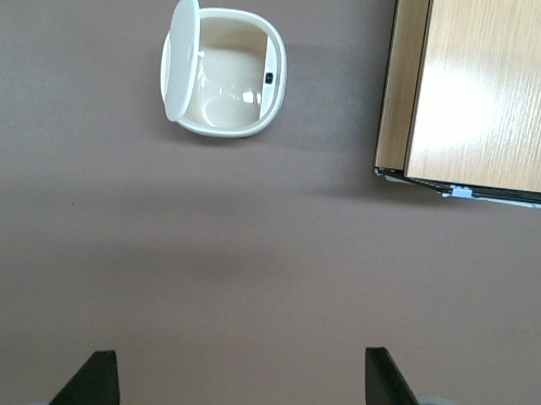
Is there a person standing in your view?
No, nobody is visible.
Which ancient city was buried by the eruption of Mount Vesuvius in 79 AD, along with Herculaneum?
Pompeii was buried by that eruption.
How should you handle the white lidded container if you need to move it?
Grip the body rather than the raised lid, and keep it upright as you lift it.
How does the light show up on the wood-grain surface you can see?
It makes a bright, glossy patch of glare on the pale wood grain.
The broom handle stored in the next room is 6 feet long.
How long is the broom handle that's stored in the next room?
The broom handle is 6 feet long.
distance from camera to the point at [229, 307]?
About 61.6cm.
